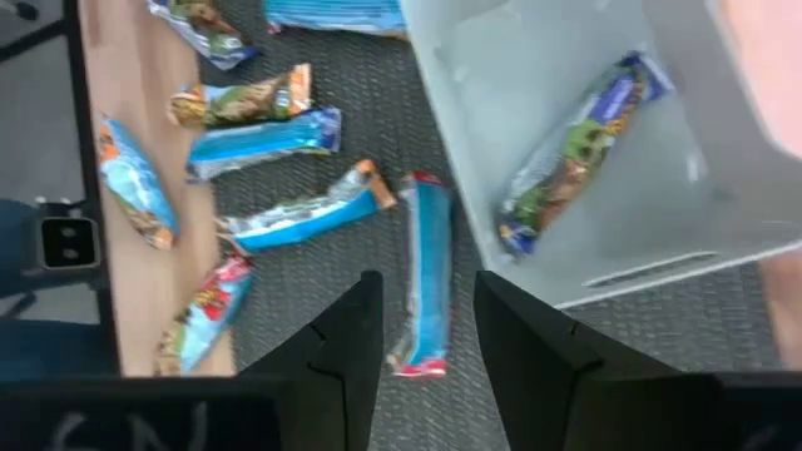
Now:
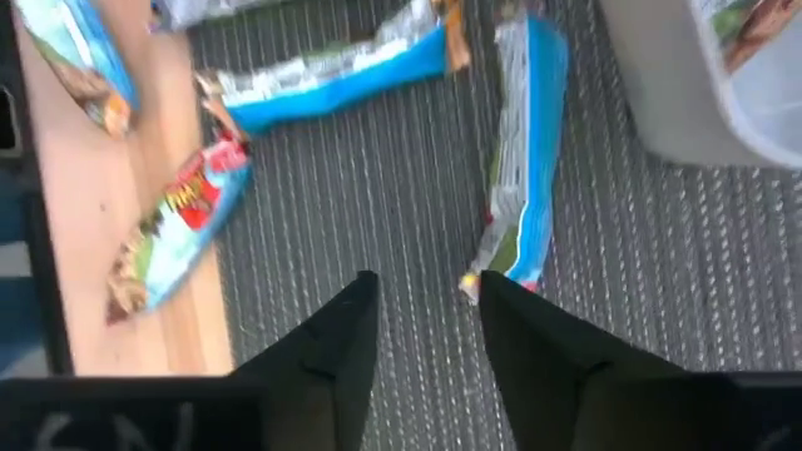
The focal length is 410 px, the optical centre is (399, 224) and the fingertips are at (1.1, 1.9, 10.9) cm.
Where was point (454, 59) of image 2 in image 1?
[382, 204]
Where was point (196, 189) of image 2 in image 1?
[214, 293]
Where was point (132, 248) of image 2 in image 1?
[171, 334]
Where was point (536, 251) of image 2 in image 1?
[431, 342]
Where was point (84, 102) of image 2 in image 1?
[142, 231]
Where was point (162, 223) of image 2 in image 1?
[191, 316]
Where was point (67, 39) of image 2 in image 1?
[133, 191]
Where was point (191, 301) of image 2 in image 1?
[211, 370]
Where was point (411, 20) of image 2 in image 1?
[348, 186]
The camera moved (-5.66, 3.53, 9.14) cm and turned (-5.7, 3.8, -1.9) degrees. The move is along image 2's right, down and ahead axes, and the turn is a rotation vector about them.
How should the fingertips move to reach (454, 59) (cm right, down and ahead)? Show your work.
In image 1: (382, 204)
Lens distortion: small
Without the rotation = (382, 204) rotated by (5.7, -3.8, 1.9) degrees = (356, 162)
Disparity in y = 162 - 59 = 103 px
Pixels from centre = 162 - 224 = -62 px
Depth = (focal length * move down - pixels from centre * move ahead) / disparity = (410 * 3.53 - (-62) * 9.14) / 103 = (1447.3 - (-566.68)) / 103 = 2013.98 / 103 = 19.6 cm
Right of the camera = (x - centre x) * depth / focal length = (454 - 399) * 19.6 / 410 = 2.6 cm
Down from the camera = (y - centre y) * depth / focal length = (59 - 224) * 19.6 / 410 = -7.9 cm
Offset = (right, down, depth) - fingertips = (2.6, -7.9, 19.6) - (1.1, 1.9, 10.9) = (1.5, -9.8, 8.7) cm
Would closing now pinch that exact spot? no
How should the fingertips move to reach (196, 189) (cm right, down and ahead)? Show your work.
In image 1: (214, 293)
Lens distortion: small
Without the rotation = (214, 293) rotated by (5.7, -3.8, 1.9) degrees = (181, 246)
Disparity in y = 246 - 189 = 57 px
Pixels from centre = 246 - 224 = 22 px
Depth = (focal length * move down - pixels from centre * move ahead) / disparity = (410 * 3.53 - 22 * 9.14) / 57 = (1447.3 - 201.08) / 57 = 1246.22 / 57 = 21.9 cm
Right of the camera = (x - centre x) * depth / focal length = (196 - 399) * 21.9 / 410 = -10.8 cm
Down from the camera = (y - centre y) * depth / focal length = (189 - 224) * 21.9 / 410 = -1.9 cm
Offset = (right, down, depth) - fingertips = (-10.8, -1.9, 21.9) - (1.1, 1.9, 10.9) = (-11.9, -3.8, 11.0) cm
Would closing now pinch that exact spot? no
